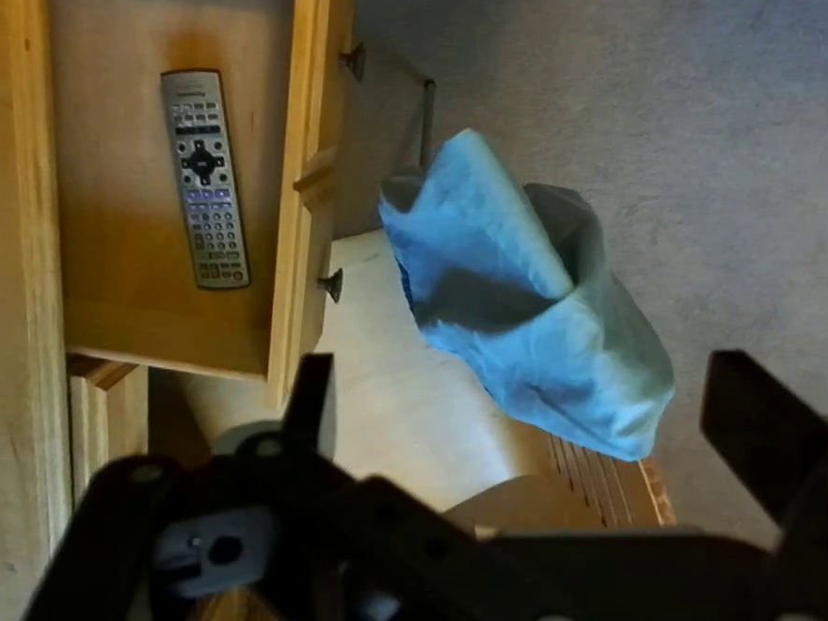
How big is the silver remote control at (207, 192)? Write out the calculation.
True size: about 20.0 cm
Edge pixels: (188, 70), (223, 288)
Size in pixels = sqrt((223 - 188)^2 + (288 - 70)^2) = 221 px
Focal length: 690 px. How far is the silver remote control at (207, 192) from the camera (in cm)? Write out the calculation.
Distance = focal length * true size / size in pixels = 690 * 20.0 / 221 = 62.4 cm
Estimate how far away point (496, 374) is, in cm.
57.7
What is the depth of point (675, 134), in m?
1.156
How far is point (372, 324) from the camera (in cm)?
83.7
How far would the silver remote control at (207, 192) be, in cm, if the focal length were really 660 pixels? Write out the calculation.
Distance = focal length * true size / size in pixels = 660 * 20.0 / 221 = 59.7 cm
